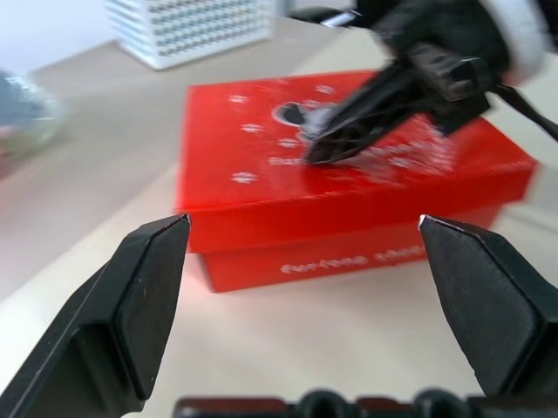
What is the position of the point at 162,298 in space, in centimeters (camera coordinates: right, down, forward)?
(-2.6, 2.0, 7.7)

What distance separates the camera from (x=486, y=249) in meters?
0.075

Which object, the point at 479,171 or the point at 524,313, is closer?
the point at 524,313

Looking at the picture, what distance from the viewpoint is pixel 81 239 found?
0.250 metres

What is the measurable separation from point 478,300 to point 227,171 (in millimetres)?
145

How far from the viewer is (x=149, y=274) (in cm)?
7.1

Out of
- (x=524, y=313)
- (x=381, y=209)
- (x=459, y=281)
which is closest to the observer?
(x=524, y=313)

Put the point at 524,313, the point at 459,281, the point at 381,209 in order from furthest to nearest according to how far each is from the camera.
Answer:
1. the point at 381,209
2. the point at 459,281
3. the point at 524,313

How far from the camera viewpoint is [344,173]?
187 mm

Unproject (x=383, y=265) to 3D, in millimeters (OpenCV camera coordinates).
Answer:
(68, 36, 224)

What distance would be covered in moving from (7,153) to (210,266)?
23.4 centimetres

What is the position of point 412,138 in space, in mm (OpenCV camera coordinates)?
(82, -44, 210)

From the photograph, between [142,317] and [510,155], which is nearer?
[142,317]

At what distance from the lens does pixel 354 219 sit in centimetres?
18.7

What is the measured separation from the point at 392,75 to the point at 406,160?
0.050 metres

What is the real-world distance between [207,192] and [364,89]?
97 mm

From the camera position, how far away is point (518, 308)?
0.209ft

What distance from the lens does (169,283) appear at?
3.26 inches

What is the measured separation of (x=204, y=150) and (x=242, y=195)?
0.052 meters

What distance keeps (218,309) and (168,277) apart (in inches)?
5.16

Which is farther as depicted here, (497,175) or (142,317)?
(497,175)

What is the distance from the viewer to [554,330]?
0.058 m

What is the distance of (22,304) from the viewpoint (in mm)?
211
